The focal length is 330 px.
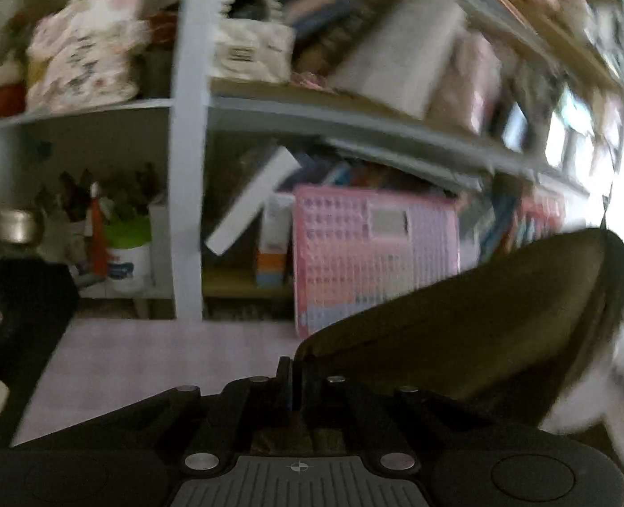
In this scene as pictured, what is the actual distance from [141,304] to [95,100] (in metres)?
0.299

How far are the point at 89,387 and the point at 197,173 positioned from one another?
0.285 metres

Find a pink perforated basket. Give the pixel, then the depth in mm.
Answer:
(370, 252), 495 mm

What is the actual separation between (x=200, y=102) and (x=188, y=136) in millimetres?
44

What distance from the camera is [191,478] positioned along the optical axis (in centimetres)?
5.0

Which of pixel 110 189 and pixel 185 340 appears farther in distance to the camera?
pixel 110 189

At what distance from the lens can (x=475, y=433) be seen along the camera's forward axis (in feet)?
0.206

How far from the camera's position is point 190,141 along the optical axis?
1.212 ft

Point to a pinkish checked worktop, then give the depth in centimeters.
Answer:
(157, 355), 35.6 centimeters

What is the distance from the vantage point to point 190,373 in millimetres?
341

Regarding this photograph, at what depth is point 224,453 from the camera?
0.191ft

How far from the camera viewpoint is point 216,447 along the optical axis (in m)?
0.060

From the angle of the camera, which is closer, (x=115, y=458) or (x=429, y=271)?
(x=115, y=458)

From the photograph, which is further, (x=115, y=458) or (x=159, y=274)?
(x=159, y=274)

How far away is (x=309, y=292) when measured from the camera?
45.8 cm

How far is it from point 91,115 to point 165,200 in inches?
12.68

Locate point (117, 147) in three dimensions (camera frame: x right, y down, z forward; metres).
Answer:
(-0.377, -0.218, 0.554)

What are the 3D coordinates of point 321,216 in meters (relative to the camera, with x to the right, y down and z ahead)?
(0.014, -0.052, 0.468)

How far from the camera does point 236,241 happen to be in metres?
0.531
